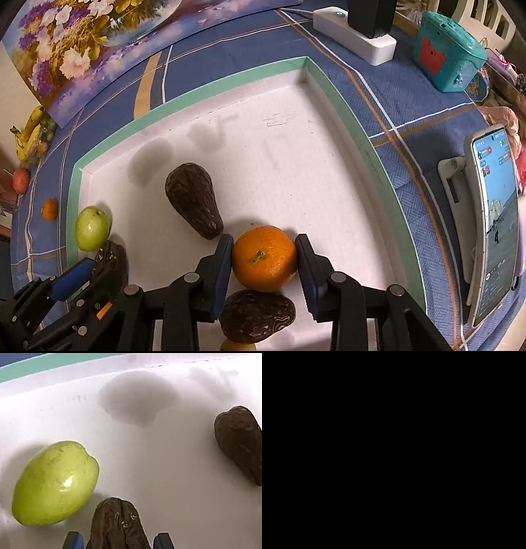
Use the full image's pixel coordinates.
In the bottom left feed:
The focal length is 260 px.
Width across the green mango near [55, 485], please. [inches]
I'd say 1.4 in.
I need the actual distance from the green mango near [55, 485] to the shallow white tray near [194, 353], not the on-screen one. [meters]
0.160 m
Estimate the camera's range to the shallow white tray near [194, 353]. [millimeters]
Around 193 mm.
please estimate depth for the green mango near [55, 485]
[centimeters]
12.3 cm.
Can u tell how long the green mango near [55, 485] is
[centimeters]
I'd put the green mango near [55, 485] at 5.2 cm.
